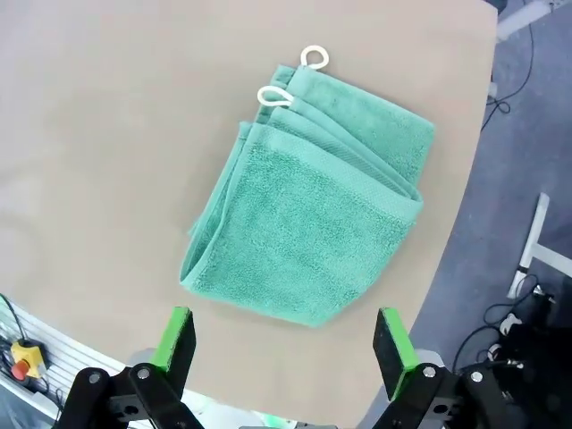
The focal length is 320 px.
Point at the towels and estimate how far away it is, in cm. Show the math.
Position in the image: (308, 224)
Endpoints: (225, 163), (399, 244)
Size in the image = sqrt((399 - 225)**2 + (244 - 163)**2) = 192 px
Actual size ~ 18.8 cm
Depth = focal length * actual size / size in the image = 320 * 18.8 / 192 = 31.3 cm
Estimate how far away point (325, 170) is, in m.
0.302
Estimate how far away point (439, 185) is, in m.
0.321
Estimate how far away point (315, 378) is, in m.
0.375
